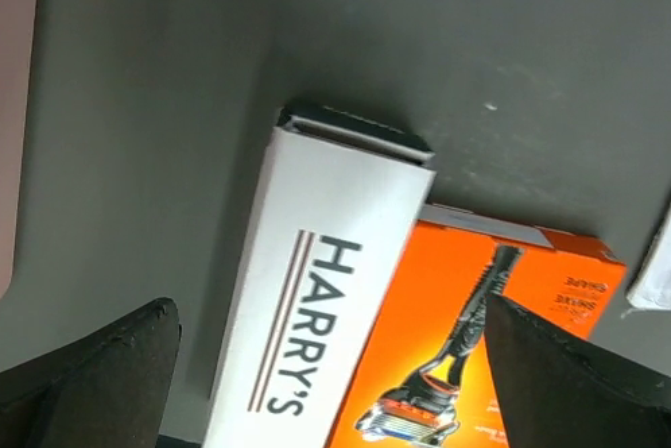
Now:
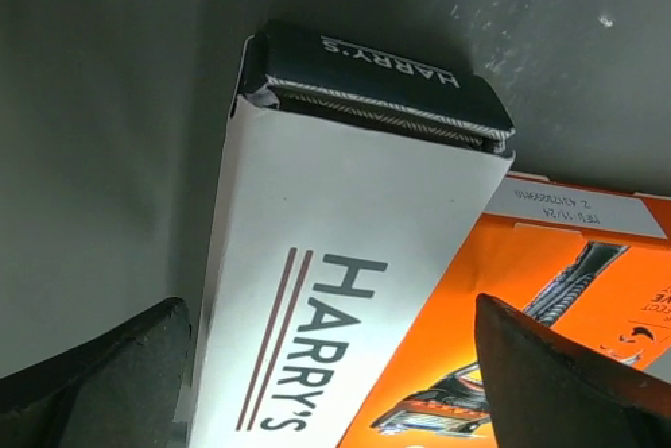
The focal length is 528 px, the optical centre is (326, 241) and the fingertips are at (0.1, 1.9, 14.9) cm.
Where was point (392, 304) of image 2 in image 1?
[366, 280]
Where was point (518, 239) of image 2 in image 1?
[448, 240]
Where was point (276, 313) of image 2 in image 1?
[287, 286]
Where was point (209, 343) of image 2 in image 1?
[238, 312]
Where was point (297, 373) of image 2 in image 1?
[298, 345]
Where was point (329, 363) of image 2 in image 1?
[322, 336]
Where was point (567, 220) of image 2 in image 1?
[481, 230]
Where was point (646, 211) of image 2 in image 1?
[540, 234]
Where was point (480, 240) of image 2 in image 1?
[422, 239]
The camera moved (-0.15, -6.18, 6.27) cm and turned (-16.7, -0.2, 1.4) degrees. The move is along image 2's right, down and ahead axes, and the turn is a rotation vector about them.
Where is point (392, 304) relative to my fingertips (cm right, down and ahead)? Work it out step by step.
Same point in image 1: (366, 280)
Lens distortion: small
With the camera's turn undone = (366, 280) rotated by (16.7, 0.2, -1.4) degrees = (368, 123)
Disparity in y = 123 − 304 = -181 px
Pixels from centre = 123 − 241 = -118 px
Depth = (focal length × move down − pixels from centre × move ahead) ÷ disparity = (528 × (-6.18) − (-118) × 6.27) ÷ (-181) = (-3263.04 − (-739.86)) ÷ (-181) = -2523.18 ÷ (-181) = 13.9 cm
Right of the camera = (x − centre x) × depth ÷ focal length = (392 − 326) × 13.9 ÷ 528 = 1.7 cm
Down from the camera = (y − centre y) × depth ÷ focal length = (304 − 241) × 13.9 ÷ 528 = 1.7 cm
Offset = (right, down, depth) − fingertips = (1.7, 1.7, 13.9) − (0.1, 1.9, 14.9) = (1.6, -0.2, -1.0) cm
Would the fingertips close on that exact spot? yes
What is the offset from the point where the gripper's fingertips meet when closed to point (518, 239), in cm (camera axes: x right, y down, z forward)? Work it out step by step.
Same point in image 1: (448, 240)
Lens distortion: small
With the camera's turn undone = (448, 240) rotated by (16.7, 0.2, -1.4) degrees = (454, 78)
Disparity in y = 78 − 239 = -161 px
Pixels from centre = 78 − 241 = -163 px
Depth = (focal length × move down − pixels from centre × move ahead) ÷ disparity = (528 × (-6.18) − (-163) × 6.27) ÷ (-161) = (-3263.04 − (-1022.01)) ÷ (-161) = -2241.03 ÷ (-161) = 13.9 cm
Right of the camera = (x − centre x) × depth ÷ focal length = (518 − 326) × 13.9 ÷ 528 = 5.1 cm
Down from the camera = (y − centre y) × depth ÷ focal length = (239 − 241) × 13.9 ÷ 528 = -0.1 cm
Offset = (right, down, depth) − fingertips = (5.1, -0.1, 13.9) − (0.1, 1.9, 14.9) = (5.0, -2.0, -1.0) cm
Would the fingertips close on that exact spot? no
